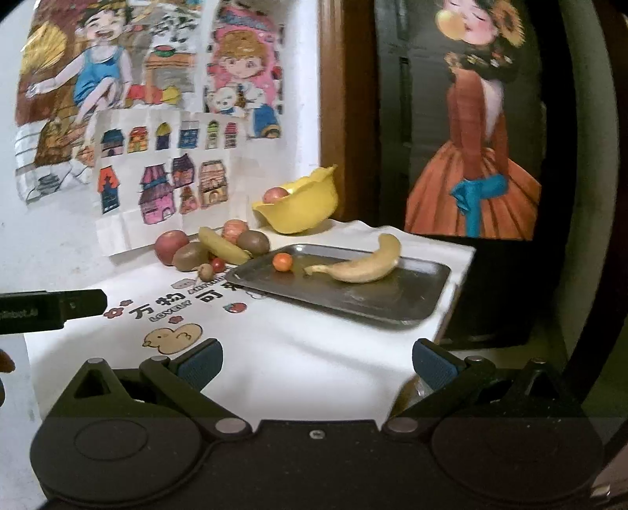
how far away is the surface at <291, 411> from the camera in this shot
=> about 0.210 metres
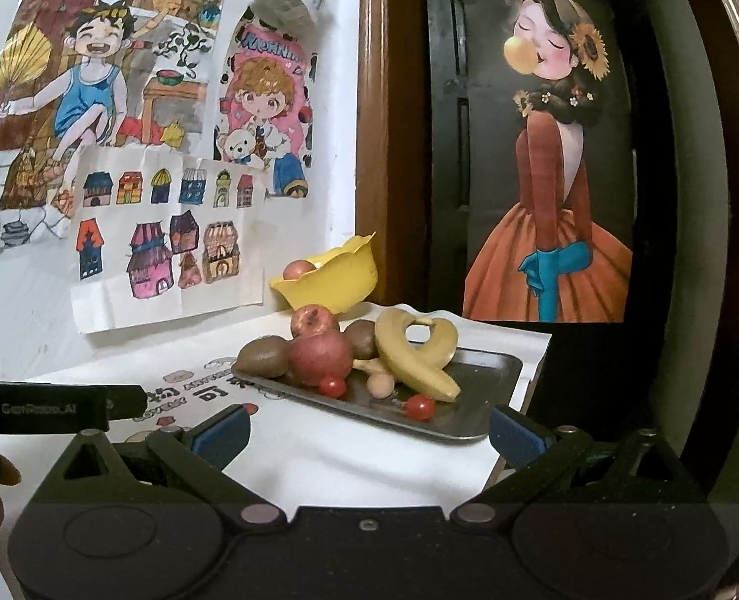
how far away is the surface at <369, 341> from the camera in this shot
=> about 0.430 metres
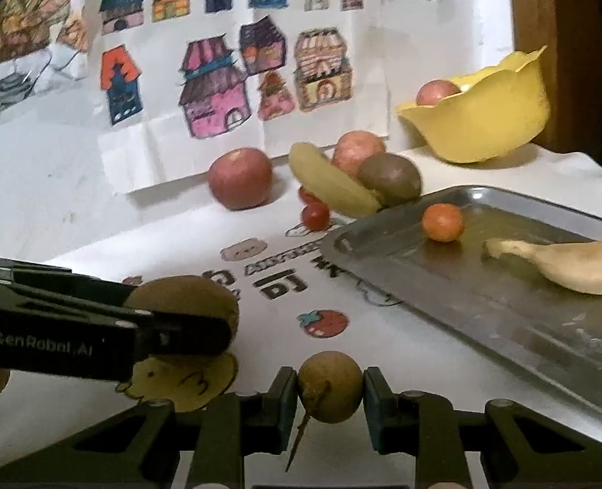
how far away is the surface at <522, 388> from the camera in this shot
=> about 0.163 metres
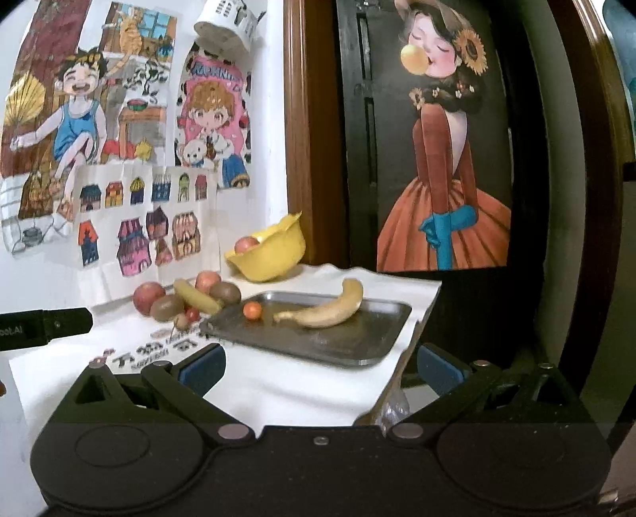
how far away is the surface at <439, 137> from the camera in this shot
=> about 0.943 metres
